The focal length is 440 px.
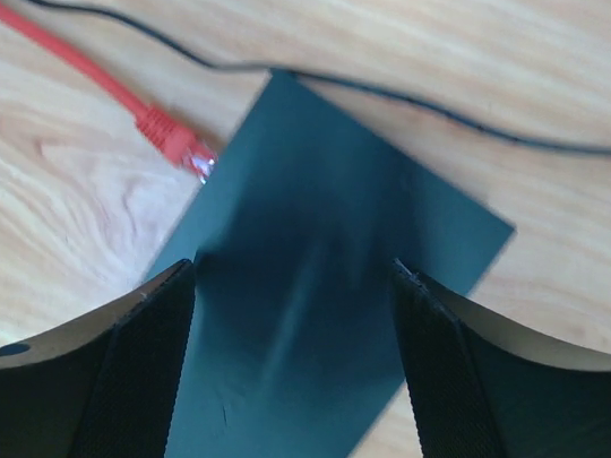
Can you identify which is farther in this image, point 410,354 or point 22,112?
point 22,112

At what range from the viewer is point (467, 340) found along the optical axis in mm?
87

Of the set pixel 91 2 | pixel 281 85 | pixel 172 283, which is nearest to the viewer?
pixel 172 283

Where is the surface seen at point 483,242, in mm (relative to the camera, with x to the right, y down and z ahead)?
(61, 5, 150)

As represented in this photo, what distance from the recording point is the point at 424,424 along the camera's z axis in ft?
0.381

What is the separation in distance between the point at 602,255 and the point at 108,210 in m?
0.200

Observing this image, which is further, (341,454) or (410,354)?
(341,454)

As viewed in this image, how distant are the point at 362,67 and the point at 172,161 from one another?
0.264ft

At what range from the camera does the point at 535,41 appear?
0.165 meters

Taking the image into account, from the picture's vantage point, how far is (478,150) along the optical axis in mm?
172

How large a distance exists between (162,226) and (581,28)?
0.589ft

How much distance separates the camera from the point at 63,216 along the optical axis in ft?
0.579

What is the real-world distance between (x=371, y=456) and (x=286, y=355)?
2.82 inches

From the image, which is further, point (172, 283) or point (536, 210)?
point (536, 210)

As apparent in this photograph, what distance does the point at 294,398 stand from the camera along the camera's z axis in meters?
0.160

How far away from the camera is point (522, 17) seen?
0.164 m

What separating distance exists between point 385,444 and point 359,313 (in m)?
0.074

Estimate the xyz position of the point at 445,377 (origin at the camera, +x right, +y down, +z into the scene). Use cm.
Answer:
(3.1, 3.3, 10.0)

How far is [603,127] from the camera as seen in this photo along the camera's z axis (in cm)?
17.0

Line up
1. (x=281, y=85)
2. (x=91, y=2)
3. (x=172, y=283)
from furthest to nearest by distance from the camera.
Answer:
(x=91, y=2) > (x=281, y=85) > (x=172, y=283)

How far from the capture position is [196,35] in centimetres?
16.6

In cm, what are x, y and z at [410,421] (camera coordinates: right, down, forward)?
(4.4, 8.2, 18.8)

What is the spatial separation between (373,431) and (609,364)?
0.142m
